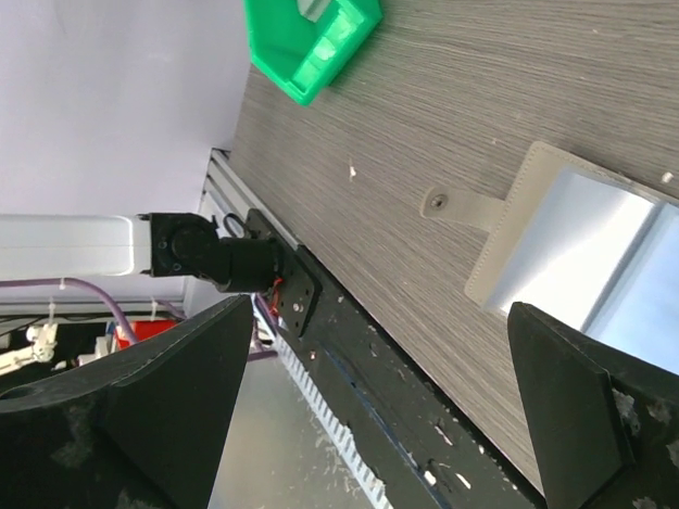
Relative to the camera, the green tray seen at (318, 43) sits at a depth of 42.1 centimetres.
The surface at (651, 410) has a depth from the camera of 6.6 centimetres.
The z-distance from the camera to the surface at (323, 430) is 46.5 centimetres.
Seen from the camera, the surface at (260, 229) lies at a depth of 59.6 centimetres.
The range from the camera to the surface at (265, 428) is 57.1 centimetres.
